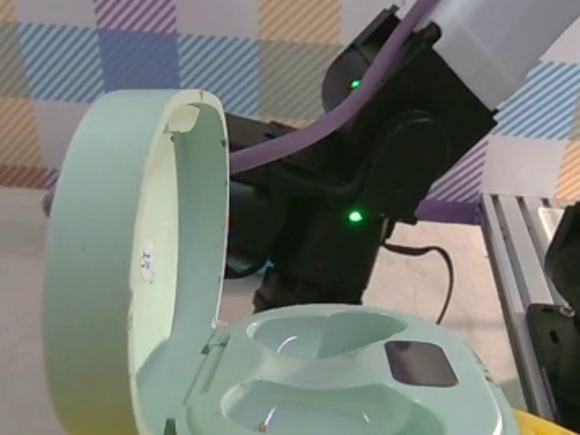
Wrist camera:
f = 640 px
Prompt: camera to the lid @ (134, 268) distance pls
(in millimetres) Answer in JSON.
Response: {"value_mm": 61}

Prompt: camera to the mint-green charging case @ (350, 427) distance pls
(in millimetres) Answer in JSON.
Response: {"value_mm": 73}

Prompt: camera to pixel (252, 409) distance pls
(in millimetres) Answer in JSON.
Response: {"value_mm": 74}

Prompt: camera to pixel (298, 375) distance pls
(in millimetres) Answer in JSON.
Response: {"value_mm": 80}

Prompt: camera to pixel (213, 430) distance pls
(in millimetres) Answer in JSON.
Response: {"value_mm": 66}

